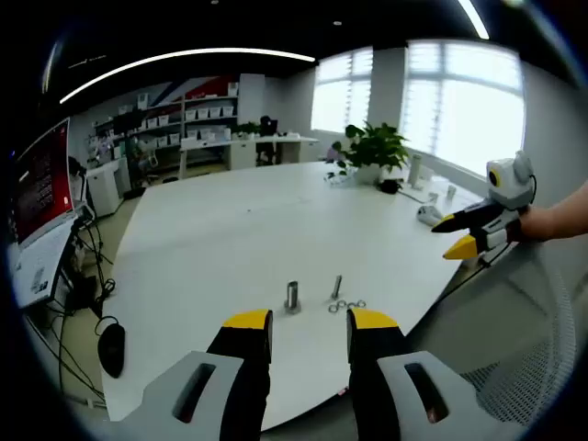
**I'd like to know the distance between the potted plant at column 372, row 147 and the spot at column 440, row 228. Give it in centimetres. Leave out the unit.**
75

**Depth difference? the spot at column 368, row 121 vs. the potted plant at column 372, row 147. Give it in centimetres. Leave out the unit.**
185

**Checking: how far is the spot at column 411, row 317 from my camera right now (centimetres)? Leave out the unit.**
32

